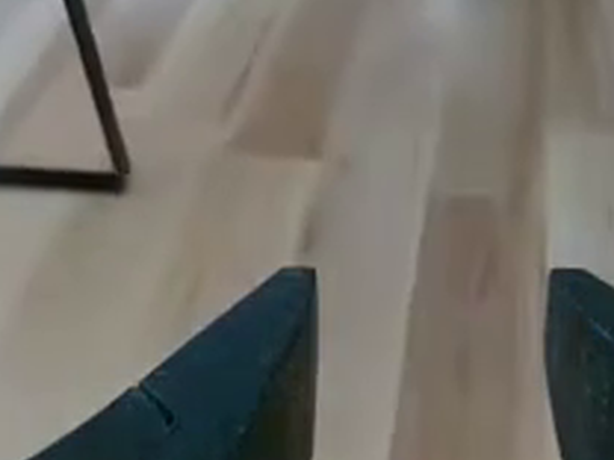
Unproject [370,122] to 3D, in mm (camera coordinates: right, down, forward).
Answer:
(27, -46, 400)

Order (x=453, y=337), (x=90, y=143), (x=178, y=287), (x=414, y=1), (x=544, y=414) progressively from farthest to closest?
(x=414, y=1) → (x=90, y=143) → (x=178, y=287) → (x=453, y=337) → (x=544, y=414)

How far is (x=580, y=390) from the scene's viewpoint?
9.3cm

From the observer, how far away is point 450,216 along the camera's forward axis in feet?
1.146

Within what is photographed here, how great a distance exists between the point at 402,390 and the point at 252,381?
0.722 ft

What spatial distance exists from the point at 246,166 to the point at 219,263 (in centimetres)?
5.7

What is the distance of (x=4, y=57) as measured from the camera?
0.468 meters

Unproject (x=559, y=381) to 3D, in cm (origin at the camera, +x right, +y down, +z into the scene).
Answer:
(2.6, 1.6, 9.9)

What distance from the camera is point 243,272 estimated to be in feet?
1.108

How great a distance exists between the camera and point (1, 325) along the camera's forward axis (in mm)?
329

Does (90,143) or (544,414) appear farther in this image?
(90,143)

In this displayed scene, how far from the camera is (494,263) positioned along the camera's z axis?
328 millimetres

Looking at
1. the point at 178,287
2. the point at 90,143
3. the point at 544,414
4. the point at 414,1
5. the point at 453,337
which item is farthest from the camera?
the point at 414,1

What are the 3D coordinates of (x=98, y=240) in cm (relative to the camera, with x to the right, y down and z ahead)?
(-7.6, 0.3, 35.7)

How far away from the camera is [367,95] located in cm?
41.4

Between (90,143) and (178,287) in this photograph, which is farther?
(90,143)

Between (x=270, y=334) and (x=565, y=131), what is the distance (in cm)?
31.8

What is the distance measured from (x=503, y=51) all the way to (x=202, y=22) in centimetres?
15.2

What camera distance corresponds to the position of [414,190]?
14.30 inches

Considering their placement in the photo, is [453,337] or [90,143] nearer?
[453,337]

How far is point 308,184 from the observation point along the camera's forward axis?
0.372 meters

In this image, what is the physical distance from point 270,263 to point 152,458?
0.273 metres
